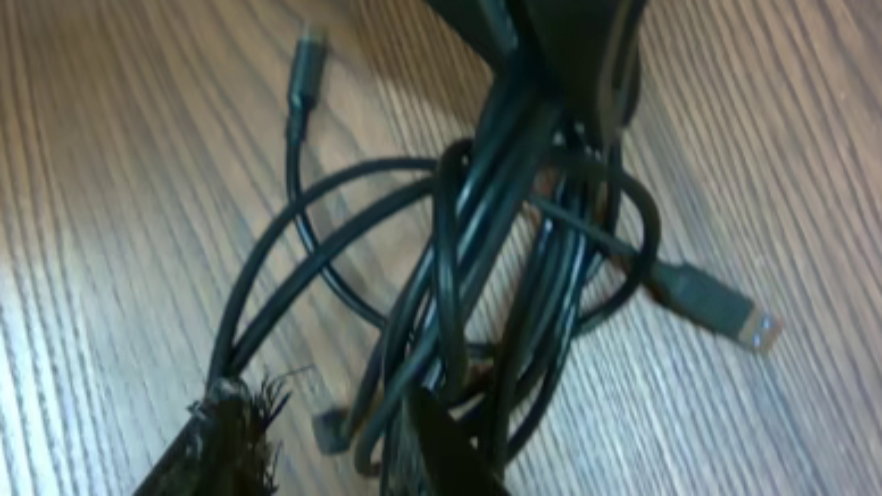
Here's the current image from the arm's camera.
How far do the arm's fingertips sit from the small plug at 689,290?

Approximately 17.5 centimetres.

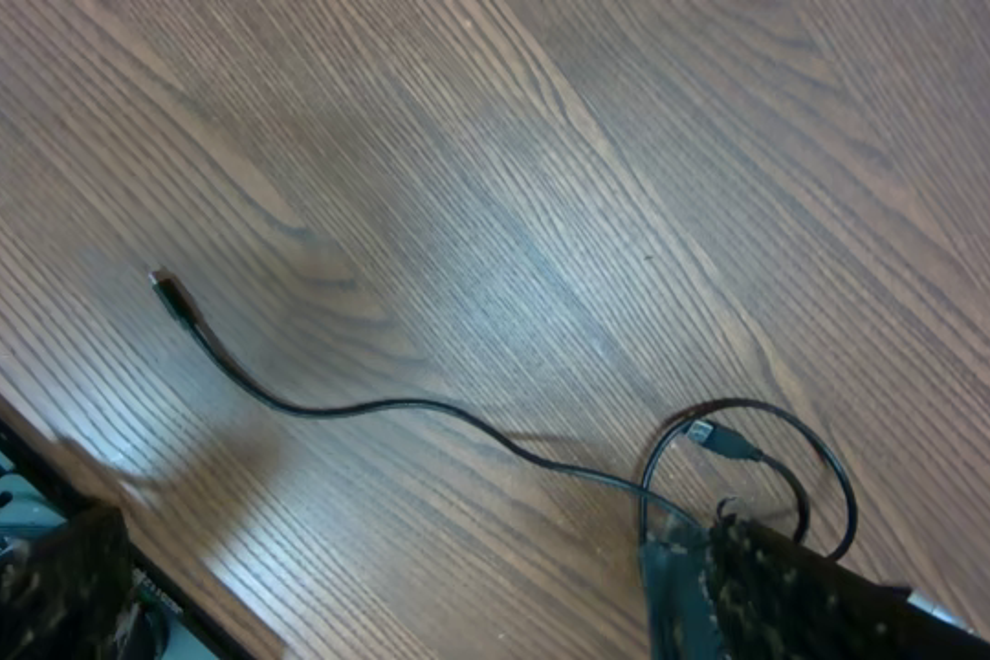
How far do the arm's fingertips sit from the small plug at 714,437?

Approximately 32.2 centimetres.

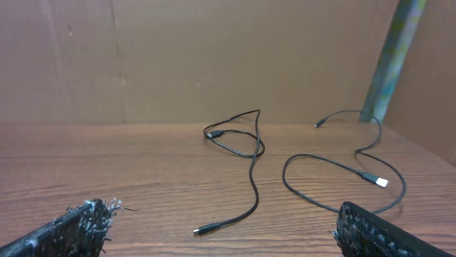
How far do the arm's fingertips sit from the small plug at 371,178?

Approximately 43.1 centimetres.

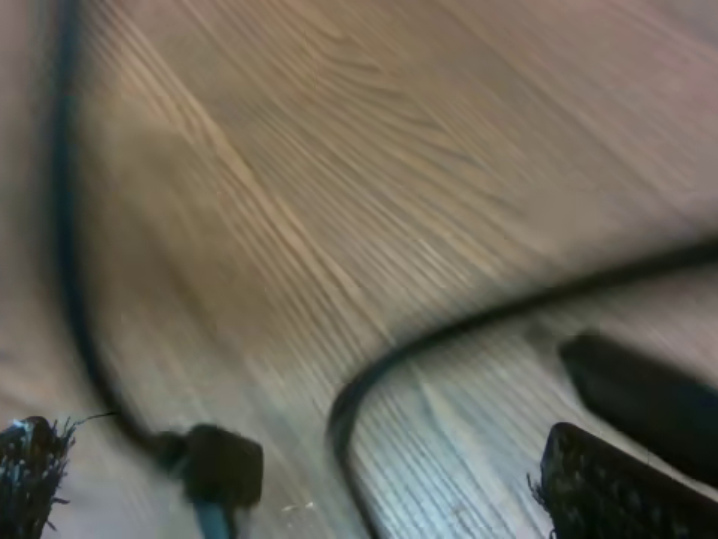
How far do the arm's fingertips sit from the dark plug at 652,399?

Approximately 24.6 centimetres.

